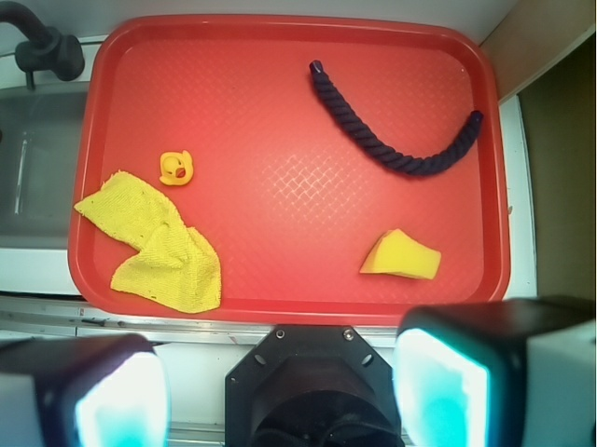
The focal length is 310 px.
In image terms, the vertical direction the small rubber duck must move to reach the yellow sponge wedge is down.
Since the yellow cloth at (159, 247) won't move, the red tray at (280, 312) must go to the left in the image to meet it.
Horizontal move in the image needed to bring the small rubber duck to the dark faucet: left.
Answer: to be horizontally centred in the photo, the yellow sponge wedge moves left.
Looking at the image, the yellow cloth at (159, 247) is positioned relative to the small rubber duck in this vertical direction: down.
